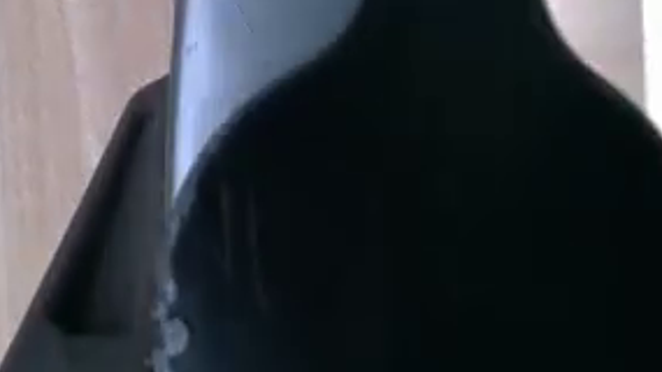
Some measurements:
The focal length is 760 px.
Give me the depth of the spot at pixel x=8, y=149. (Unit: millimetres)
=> 336 mm
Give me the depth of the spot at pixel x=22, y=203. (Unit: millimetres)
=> 343 mm
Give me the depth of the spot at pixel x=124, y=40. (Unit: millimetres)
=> 385 mm
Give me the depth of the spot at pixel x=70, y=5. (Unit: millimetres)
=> 357 mm
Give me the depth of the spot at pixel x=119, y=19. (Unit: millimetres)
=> 382 mm
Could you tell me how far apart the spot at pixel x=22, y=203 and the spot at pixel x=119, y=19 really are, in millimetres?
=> 108 mm
